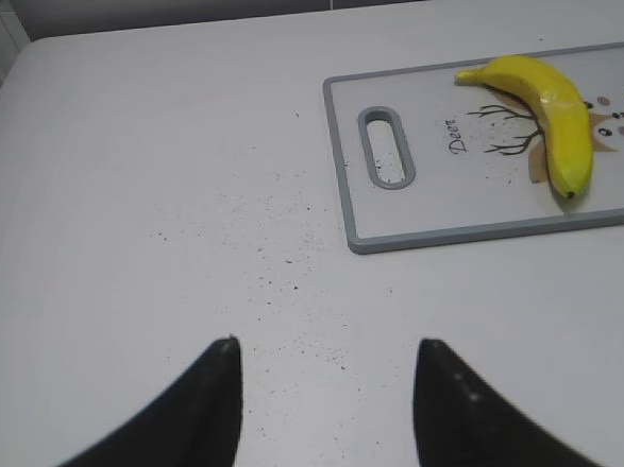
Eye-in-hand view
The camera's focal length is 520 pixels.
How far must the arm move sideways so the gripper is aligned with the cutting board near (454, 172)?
Roughly 4.4in to the right for the cutting board near (454, 172).
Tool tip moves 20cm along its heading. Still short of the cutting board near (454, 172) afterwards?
Yes.
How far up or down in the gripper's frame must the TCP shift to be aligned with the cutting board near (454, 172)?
The up/down offset of the cutting board near (454, 172) from the tool axis, in the gripper's own frame, is 1.2in down.
